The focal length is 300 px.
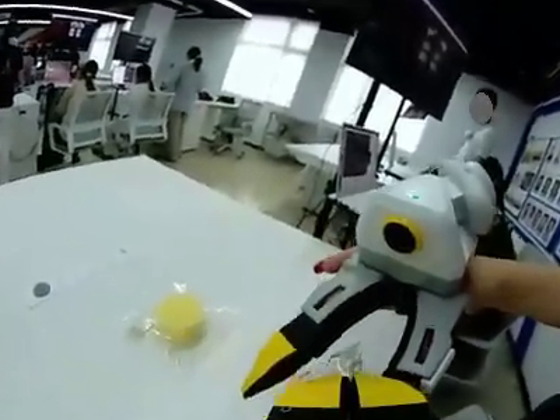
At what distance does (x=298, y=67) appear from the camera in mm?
4978

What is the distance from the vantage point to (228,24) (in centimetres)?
529.9

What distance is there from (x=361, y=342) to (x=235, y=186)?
121.36 inches

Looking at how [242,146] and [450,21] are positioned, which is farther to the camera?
[242,146]

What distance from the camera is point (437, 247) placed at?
151 millimetres

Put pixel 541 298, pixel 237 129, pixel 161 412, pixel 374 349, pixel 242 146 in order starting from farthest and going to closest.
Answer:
1. pixel 242 146
2. pixel 237 129
3. pixel 374 349
4. pixel 161 412
5. pixel 541 298

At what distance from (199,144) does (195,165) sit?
3.825 feet

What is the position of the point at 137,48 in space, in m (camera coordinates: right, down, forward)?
(-1.834, -1.944, 2.927)

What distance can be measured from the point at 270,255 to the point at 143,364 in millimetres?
432

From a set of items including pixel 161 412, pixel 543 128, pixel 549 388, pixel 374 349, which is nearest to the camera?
pixel 161 412

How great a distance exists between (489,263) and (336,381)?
0.193m

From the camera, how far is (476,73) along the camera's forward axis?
3507 millimetres

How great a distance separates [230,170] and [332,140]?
1.874 meters

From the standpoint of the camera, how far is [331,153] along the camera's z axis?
8.545 ft

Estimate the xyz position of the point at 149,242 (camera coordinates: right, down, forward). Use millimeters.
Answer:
(-309, 68, 644)

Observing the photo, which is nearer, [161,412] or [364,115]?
[161,412]

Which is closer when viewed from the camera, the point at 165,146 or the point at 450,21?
the point at 450,21

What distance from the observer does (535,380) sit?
114.0 centimetres

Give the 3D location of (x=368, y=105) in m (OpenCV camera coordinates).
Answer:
(0.309, -0.389, 1.009)

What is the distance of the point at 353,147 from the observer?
97.4 centimetres

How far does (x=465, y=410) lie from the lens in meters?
0.236

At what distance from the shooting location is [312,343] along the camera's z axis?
0.179 metres

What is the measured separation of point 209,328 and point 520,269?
453mm
